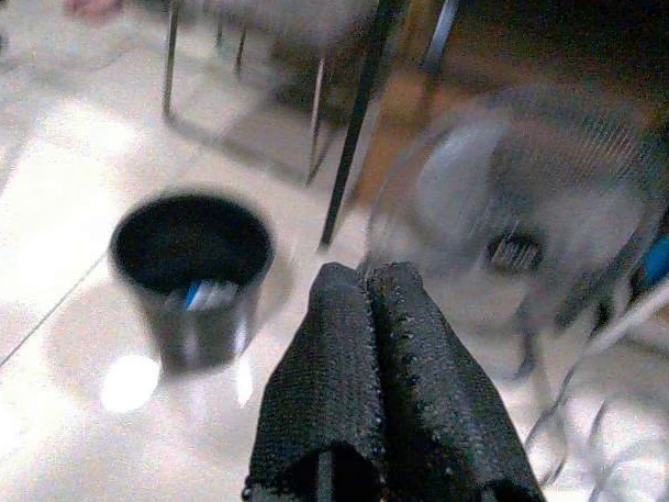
Prompt: Find the fan and give the pixel. Write "n/a" for anything that's not in the picture.
Response: <533, 218>

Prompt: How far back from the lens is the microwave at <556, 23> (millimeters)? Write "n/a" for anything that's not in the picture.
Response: n/a

